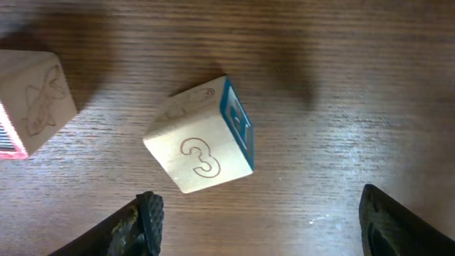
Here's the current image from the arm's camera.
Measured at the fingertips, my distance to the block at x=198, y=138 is 32 mm.
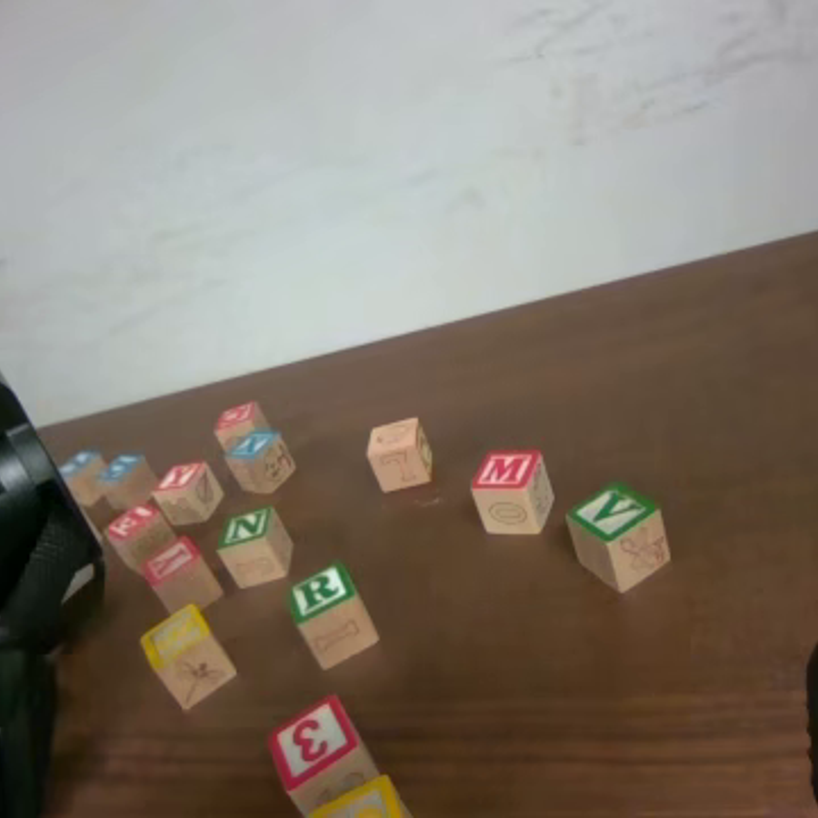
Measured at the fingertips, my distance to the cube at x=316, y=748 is 200 mm.
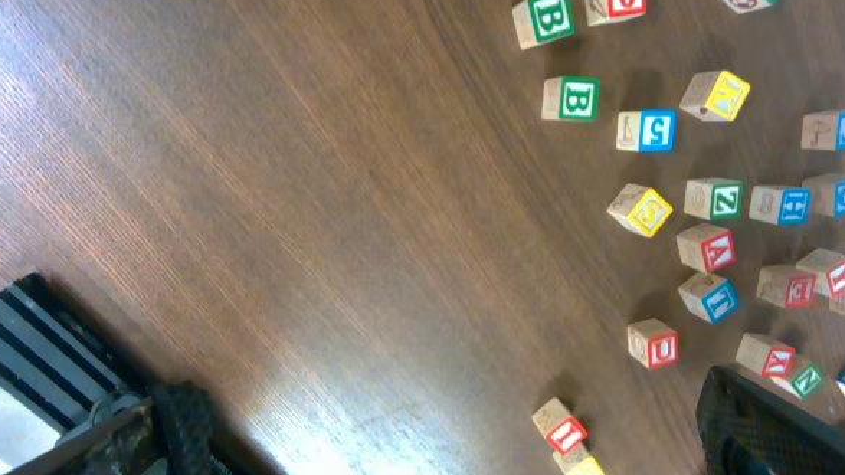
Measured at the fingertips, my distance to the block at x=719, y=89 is 372 mm.
